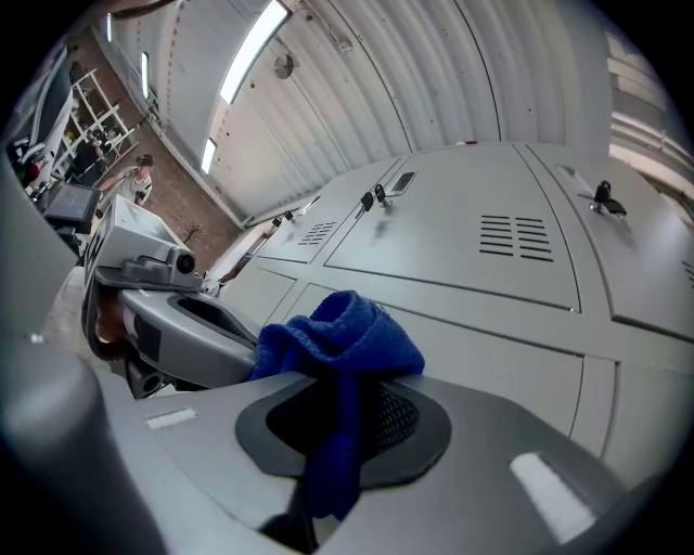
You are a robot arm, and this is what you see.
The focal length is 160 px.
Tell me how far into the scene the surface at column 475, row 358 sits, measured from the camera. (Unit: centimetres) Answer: 8 centimetres
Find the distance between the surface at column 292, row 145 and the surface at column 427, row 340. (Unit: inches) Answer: 97 inches
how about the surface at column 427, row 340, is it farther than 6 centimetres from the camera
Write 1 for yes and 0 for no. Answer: 1
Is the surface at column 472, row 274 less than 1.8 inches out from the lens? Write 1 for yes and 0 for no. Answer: 0
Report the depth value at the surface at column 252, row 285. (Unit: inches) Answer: 12 inches
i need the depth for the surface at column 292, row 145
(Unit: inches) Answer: 66 inches
